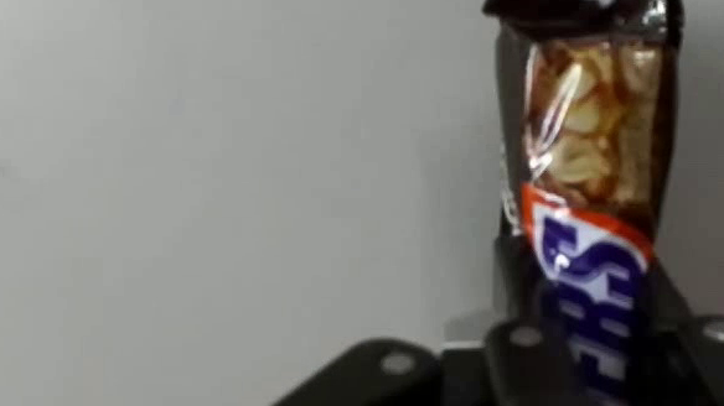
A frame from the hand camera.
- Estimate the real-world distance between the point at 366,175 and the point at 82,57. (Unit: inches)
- 2.6 in
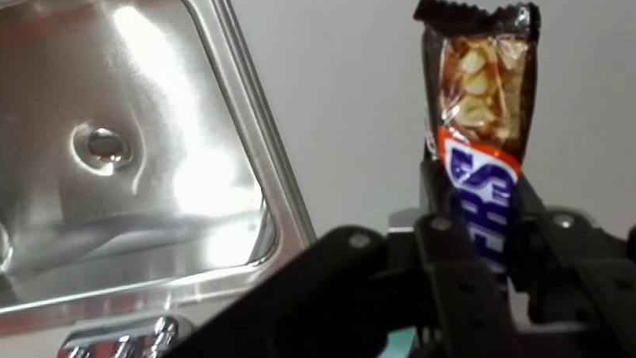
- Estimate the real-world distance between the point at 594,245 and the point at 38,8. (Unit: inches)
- 22.9 in
